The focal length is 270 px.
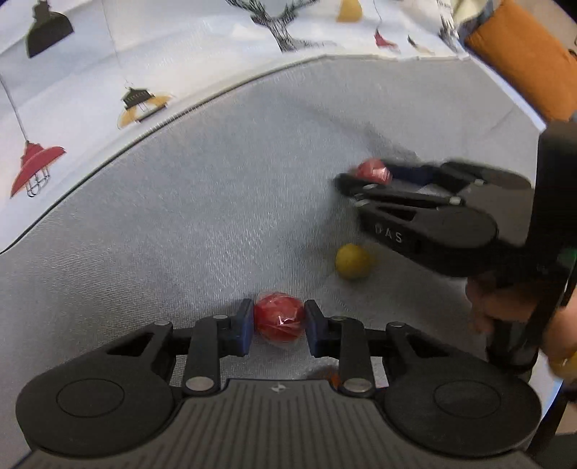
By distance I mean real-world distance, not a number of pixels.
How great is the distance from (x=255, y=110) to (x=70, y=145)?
0.631 ft

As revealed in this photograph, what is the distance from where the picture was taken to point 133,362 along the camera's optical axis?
0.207 ft

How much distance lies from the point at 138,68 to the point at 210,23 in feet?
0.352

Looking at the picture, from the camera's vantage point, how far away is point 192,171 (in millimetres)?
196

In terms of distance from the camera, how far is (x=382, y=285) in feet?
0.582

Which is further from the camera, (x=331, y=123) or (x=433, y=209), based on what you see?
(x=331, y=123)

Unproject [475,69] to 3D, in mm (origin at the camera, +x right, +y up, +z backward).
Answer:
(537, 471, -477)

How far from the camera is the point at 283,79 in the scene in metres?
0.260

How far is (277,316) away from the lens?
5.19 inches

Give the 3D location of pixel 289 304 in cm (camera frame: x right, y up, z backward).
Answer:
(0.4, -3.3, -13.6)

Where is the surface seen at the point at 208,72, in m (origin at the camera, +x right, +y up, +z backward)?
(-0.081, 0.187, -0.249)

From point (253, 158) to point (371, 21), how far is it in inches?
17.04

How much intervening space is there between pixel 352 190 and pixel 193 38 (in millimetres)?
265

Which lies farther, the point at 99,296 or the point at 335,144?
the point at 335,144

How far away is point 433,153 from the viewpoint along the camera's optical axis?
239 mm

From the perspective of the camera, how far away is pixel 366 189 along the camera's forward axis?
17.0 cm

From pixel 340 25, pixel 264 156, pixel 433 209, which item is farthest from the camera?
pixel 340 25

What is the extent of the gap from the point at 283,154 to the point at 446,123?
23.9 cm

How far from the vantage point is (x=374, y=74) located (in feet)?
0.991

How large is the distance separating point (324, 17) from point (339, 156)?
30.0 cm

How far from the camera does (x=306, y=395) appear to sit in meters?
0.057

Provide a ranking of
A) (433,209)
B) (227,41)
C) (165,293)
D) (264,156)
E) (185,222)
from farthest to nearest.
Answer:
(227,41), (264,156), (185,222), (165,293), (433,209)

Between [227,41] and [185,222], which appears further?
[227,41]
